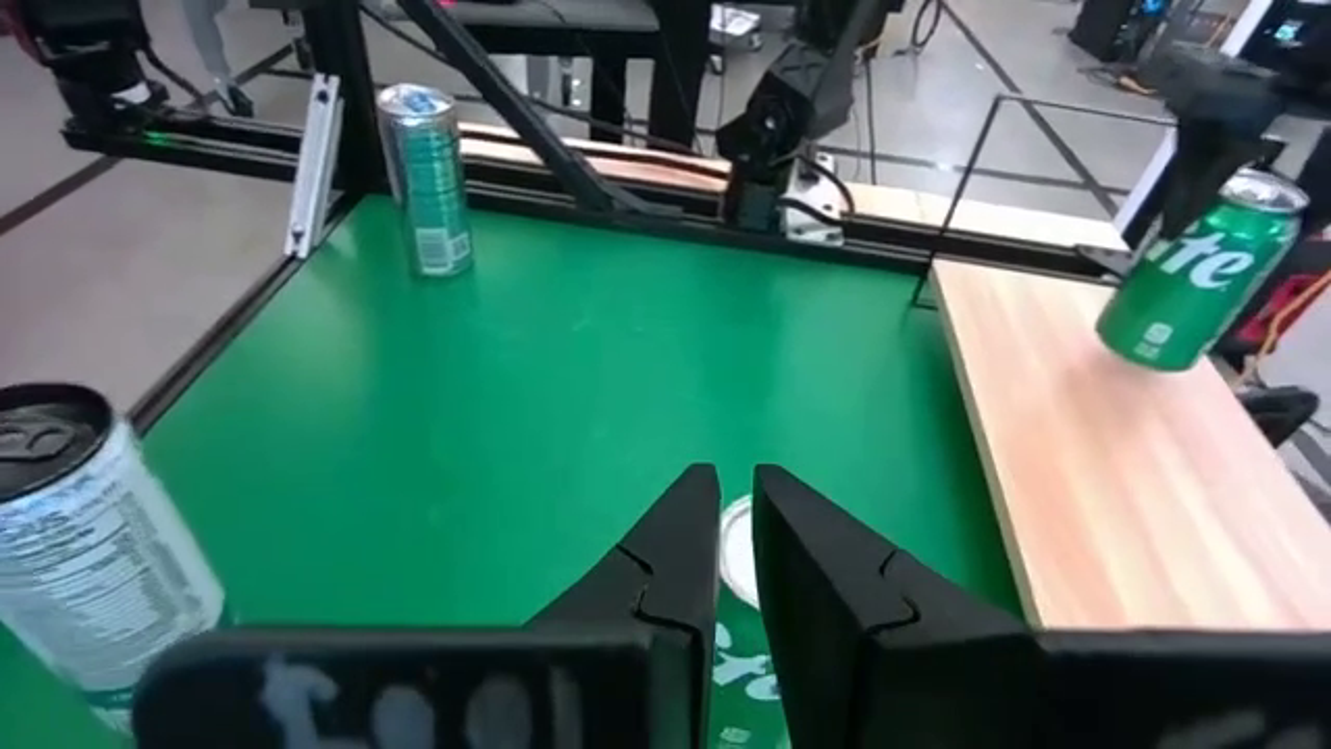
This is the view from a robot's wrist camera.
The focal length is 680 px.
width of the can in scene: 0.06 m.
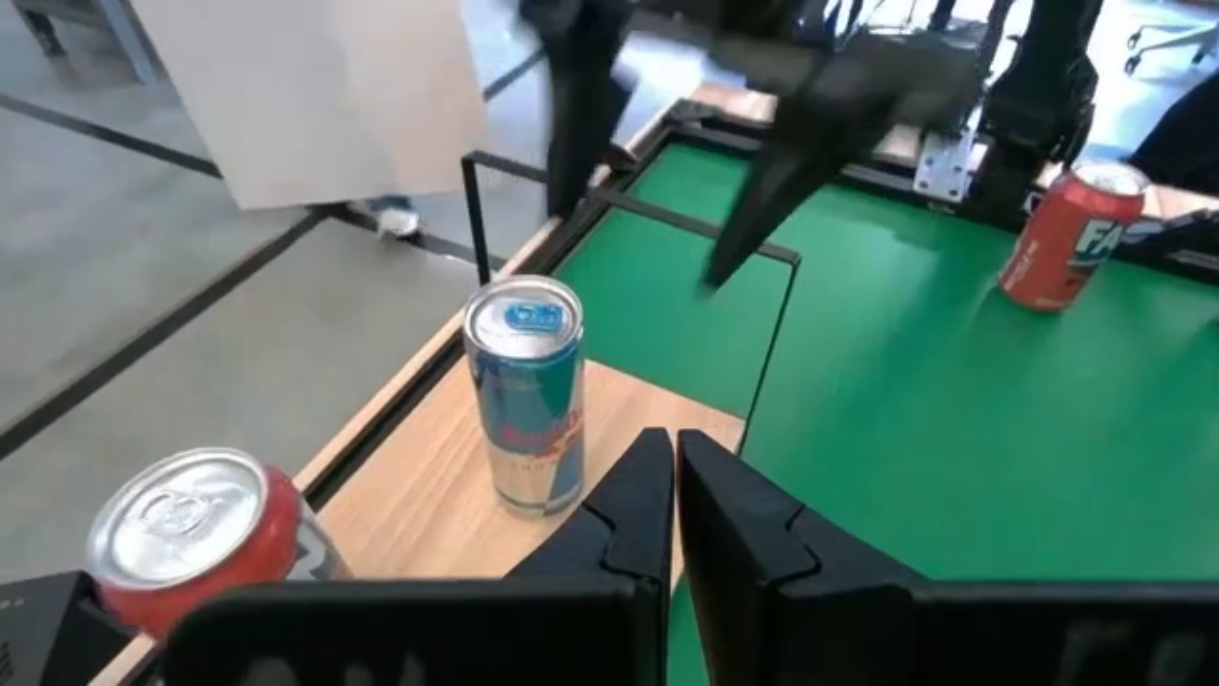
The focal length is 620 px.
width of the silver-blue can at column 528, row 389 in scene: 0.05 m.
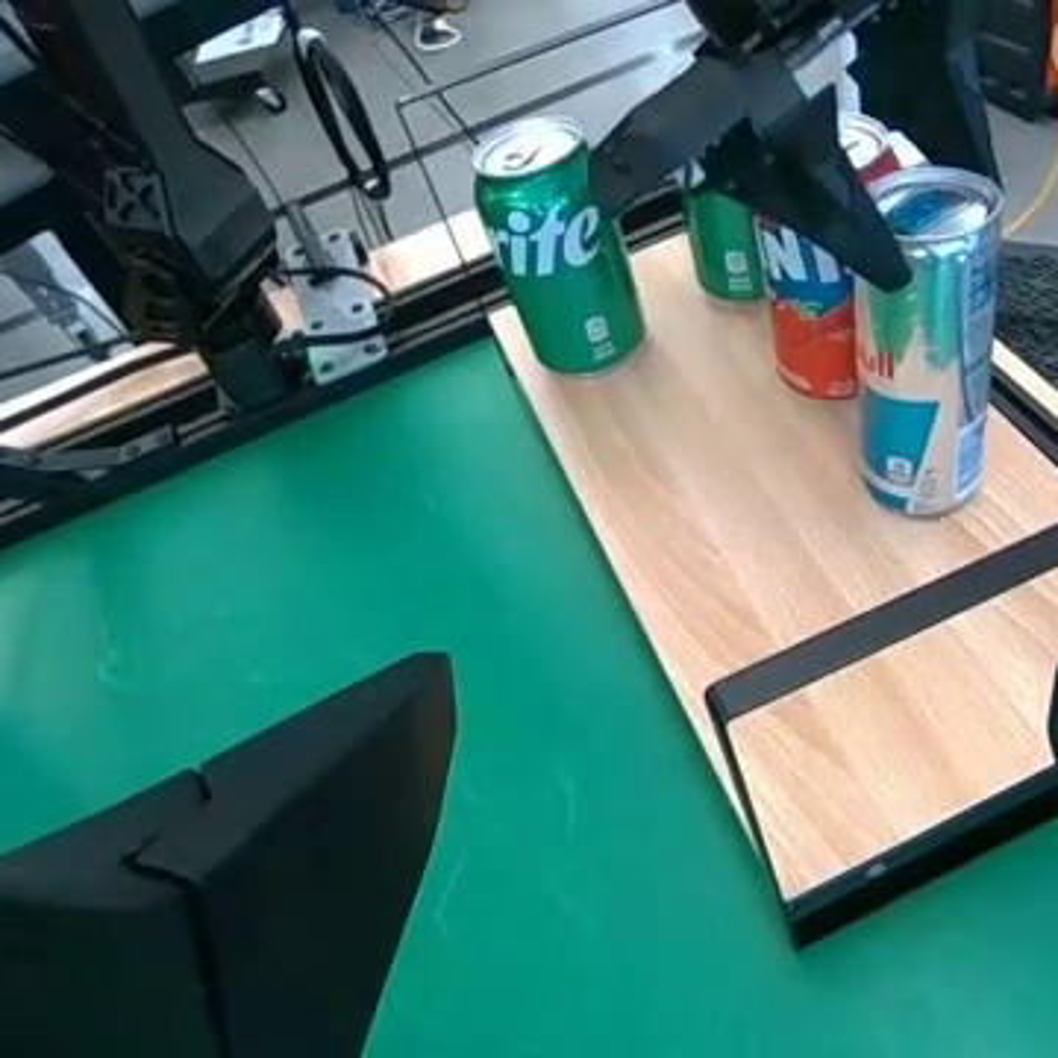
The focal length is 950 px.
width of the blue-and-silver can at column 924, row 348 in scene: 0.05 m.
